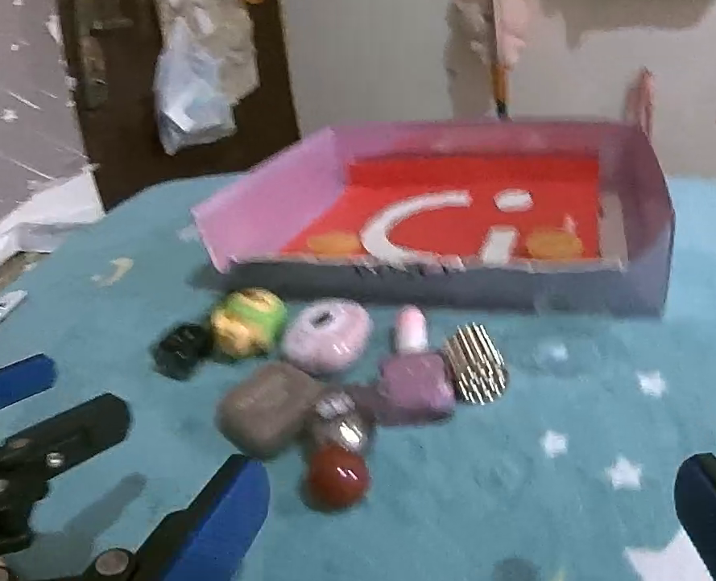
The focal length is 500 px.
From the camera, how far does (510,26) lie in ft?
3.50

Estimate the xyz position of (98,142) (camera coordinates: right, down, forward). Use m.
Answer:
(-0.562, -0.309, 0.910)

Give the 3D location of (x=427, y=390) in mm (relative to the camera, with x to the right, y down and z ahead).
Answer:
(31, 45, 218)

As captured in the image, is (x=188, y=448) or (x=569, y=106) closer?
(x=188, y=448)

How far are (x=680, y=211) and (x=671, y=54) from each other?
97.5 centimetres

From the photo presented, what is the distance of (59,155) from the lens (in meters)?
0.77

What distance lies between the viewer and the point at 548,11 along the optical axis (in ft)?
3.52

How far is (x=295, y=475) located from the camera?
0.21 metres

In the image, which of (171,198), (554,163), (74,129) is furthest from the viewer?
(74,129)

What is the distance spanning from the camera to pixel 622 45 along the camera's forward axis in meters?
1.03

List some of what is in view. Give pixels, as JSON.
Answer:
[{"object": "pink-walled tray", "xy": [637, 209]}]

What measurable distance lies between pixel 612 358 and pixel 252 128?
1.33 m

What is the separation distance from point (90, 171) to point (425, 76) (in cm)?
93.5

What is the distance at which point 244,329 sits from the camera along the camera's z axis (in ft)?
0.93

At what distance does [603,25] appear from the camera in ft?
3.37

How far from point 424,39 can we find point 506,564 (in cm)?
138.2

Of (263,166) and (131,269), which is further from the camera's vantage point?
(131,269)

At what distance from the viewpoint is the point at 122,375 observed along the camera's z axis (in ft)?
1.03
